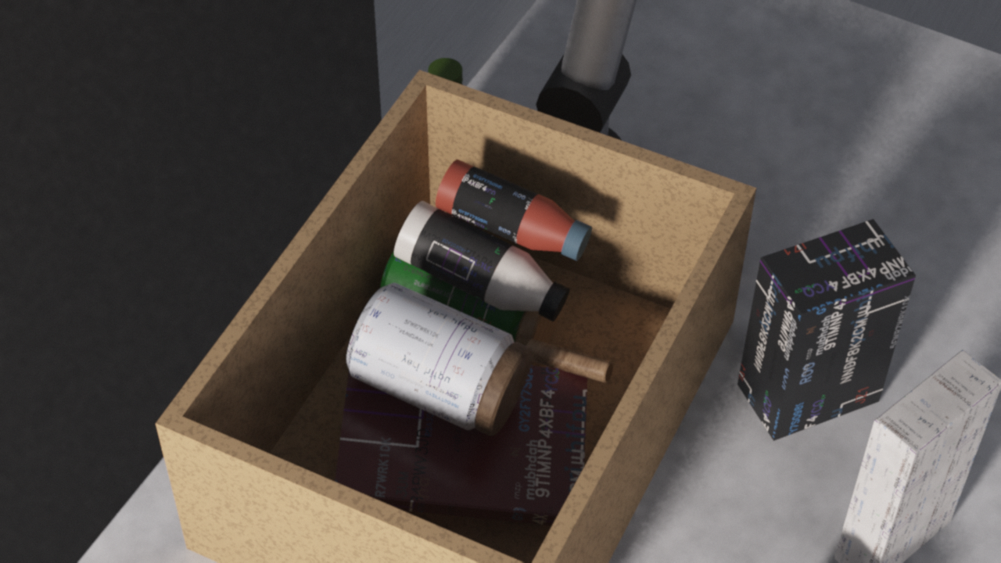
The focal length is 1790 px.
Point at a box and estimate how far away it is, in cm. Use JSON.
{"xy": [918, 463], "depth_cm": 124.6}
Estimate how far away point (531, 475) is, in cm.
137.1
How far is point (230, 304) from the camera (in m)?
2.17
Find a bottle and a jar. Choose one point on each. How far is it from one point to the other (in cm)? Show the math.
Bottle: pixel (477, 263), depth ≈ 142.0 cm
Jar: pixel (438, 359), depth ≈ 132.8 cm
Gap in the image plane ≈ 7.8 cm
Depth gap = 142.0 - 132.8 = 9.2 cm
Total distance = sqrt(gap in the image plane^2 + depth gap^2) = sqrt(7.8^2 + 9.2^2) = 12.1 cm
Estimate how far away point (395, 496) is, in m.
1.35
